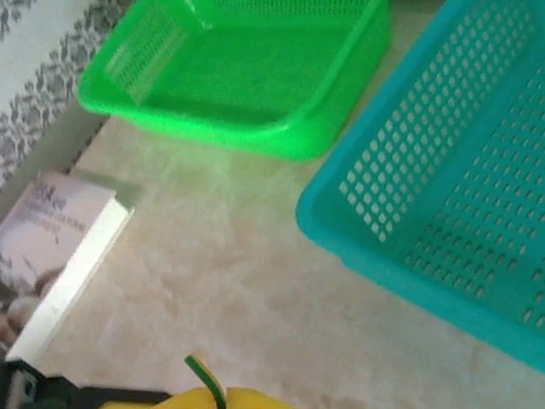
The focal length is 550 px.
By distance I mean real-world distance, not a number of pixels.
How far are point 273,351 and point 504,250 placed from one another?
0.202 m

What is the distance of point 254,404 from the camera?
0.275 ft

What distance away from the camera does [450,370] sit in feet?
1.341

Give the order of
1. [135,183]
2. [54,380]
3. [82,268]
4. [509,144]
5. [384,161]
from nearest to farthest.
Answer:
[54,380] < [384,161] < [509,144] < [82,268] < [135,183]

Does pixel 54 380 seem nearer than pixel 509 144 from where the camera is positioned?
Yes

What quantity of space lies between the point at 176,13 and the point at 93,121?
0.209 metres

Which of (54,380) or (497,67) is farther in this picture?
(497,67)

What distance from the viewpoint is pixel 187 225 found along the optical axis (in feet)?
1.976

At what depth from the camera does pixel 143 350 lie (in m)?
0.533

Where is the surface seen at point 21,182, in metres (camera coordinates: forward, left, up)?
(0.770, 0.370, 0.033)

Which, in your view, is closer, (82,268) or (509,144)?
(509,144)

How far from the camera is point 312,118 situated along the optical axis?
49.7 cm

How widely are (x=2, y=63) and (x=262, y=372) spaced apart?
55.1cm

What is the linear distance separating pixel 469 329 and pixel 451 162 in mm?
206

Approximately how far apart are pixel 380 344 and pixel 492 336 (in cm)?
13.9

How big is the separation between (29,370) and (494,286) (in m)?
0.338

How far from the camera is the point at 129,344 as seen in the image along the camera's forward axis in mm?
543

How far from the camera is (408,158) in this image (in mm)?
464

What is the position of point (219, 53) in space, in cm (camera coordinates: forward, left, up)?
(74.5, 7.3, 20.6)

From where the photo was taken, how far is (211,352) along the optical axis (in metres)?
0.499

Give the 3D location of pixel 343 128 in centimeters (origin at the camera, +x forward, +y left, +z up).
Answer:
(57.8, -7.2, 7.9)

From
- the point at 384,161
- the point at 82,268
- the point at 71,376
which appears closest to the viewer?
the point at 384,161

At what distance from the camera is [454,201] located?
47.6cm
